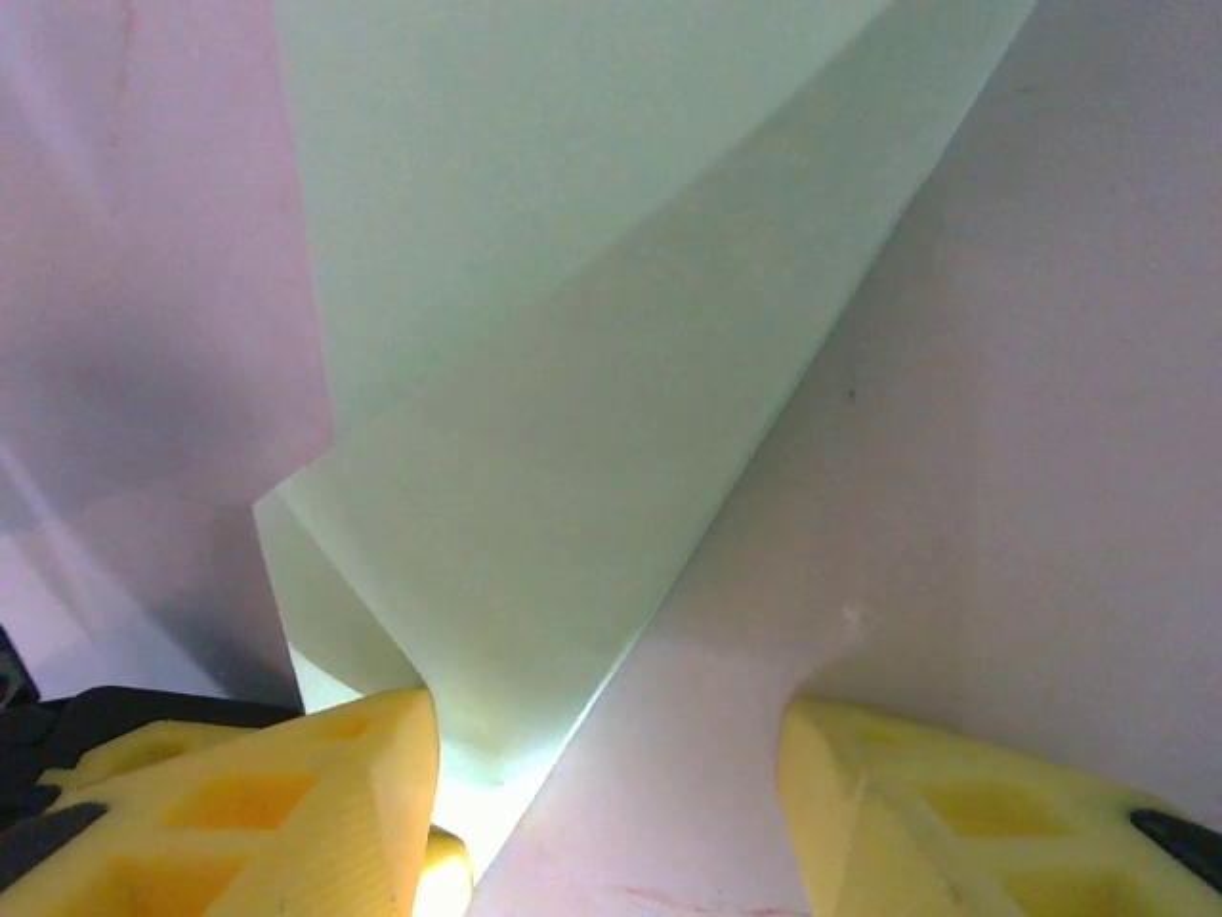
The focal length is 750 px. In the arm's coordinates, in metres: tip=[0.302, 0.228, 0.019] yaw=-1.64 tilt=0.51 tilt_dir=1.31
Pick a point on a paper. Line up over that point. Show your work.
Paper: pixel (510, 520)
Where the gripper would land: (643, 694)
Gap right in the image ≈ -0.020 m
Gap up in the image ≈ 0.022 m
Image right, in the arm's axes = (cos(yaw), sin(yaw)) = (cos(-1.64), sin(-1.64)) = (-0.069, -0.998)
Image up, in the arm's axes = (-sin(yaw), cos(yaw)) = (0.998, -0.069)
Move = gap right × image right + gap up × image up = -0.020 × (-0.069, -0.998) + 0.022 × (0.998, -0.069) = (0.023, 0.018) m
Target = tip + move = (0.302, 0.228) + (0.023, 0.018) = (0.325, 0.246) m
Length of the move = √(0.023² + 0.018²) = 0.029 m
Already lined up (within 0.02 m)? 0.029 ≥ 0.02, so no
